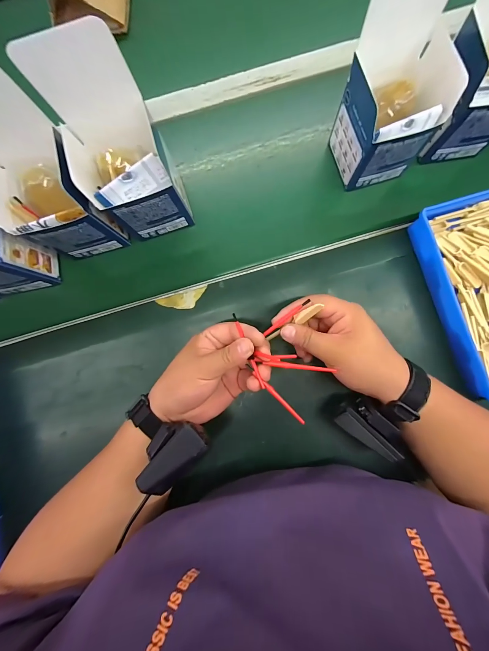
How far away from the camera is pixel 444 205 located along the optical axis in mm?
287

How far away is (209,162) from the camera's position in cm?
36.0

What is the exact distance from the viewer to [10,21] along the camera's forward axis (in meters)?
0.760

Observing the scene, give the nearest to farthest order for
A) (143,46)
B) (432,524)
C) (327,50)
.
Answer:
(432,524), (327,50), (143,46)

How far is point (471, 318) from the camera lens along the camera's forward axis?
0.988 feet

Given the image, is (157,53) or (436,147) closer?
(436,147)

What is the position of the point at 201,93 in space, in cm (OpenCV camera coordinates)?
(-6.2, -34.5, 35.8)

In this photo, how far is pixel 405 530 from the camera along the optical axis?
0.209 metres

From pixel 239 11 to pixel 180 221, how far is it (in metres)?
0.481

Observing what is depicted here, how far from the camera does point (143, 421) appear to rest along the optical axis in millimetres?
283

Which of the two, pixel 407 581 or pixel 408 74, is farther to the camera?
pixel 408 74

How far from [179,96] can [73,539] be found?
544 mm

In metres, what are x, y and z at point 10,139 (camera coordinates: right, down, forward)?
(-0.257, -0.208, 0.280)

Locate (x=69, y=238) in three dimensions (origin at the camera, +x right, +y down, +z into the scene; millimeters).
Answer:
(-205, -107, 310)

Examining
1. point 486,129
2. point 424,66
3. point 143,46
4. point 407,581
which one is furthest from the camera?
point 143,46

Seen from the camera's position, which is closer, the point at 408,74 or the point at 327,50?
the point at 408,74

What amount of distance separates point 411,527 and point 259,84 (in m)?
0.542

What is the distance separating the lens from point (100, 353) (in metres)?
0.354

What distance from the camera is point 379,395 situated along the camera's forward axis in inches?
9.93

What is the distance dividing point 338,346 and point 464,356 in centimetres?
17.0

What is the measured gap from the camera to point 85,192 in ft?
0.840

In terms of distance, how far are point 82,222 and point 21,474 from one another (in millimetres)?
315

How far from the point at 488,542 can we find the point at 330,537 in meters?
0.115
